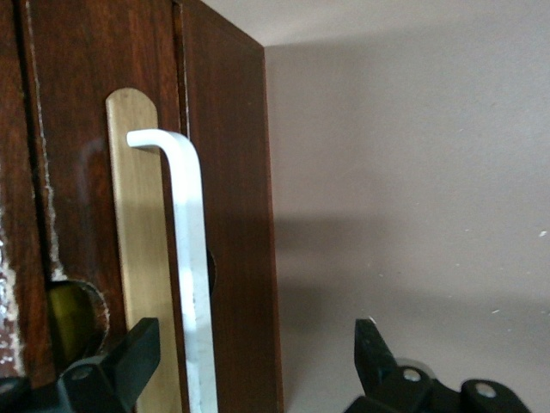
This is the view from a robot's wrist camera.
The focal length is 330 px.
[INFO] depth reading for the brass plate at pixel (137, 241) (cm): 15
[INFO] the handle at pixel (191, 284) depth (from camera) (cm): 14
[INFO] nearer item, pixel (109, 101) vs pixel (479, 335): pixel (109, 101)
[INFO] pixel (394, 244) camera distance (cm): 26
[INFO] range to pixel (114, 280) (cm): 14
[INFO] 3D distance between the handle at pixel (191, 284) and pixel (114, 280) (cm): 3
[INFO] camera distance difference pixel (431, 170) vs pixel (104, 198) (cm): 10
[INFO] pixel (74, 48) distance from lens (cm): 13
